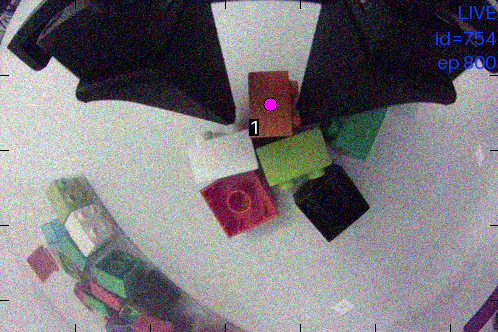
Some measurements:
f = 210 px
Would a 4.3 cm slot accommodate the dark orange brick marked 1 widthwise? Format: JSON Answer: {"result": true}
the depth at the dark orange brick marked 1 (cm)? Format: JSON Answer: {"result_cm": 11.7}
